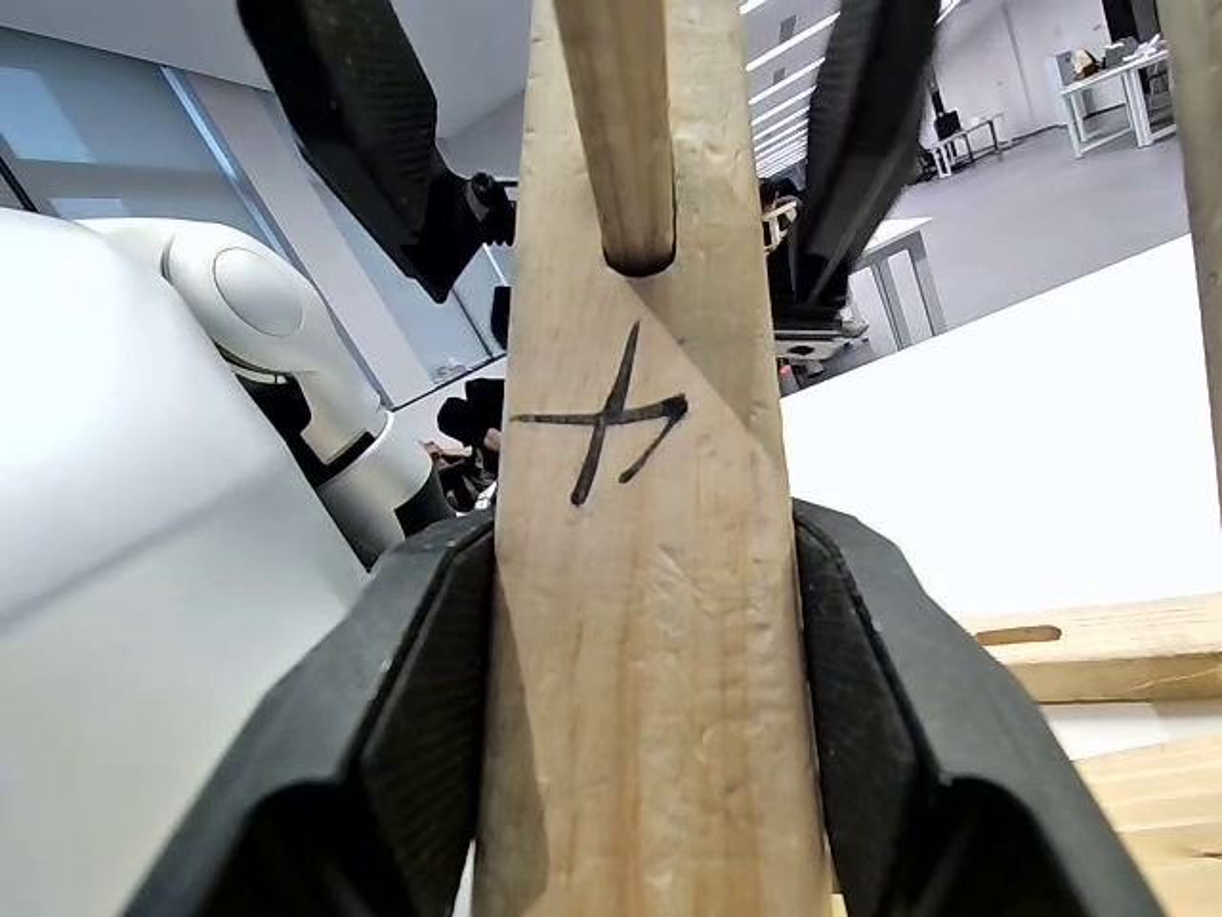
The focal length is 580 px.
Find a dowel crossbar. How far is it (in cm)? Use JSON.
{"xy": [615, 115], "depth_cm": 7.0}
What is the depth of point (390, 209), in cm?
10.0
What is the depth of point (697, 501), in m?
0.082
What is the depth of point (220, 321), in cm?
27.3
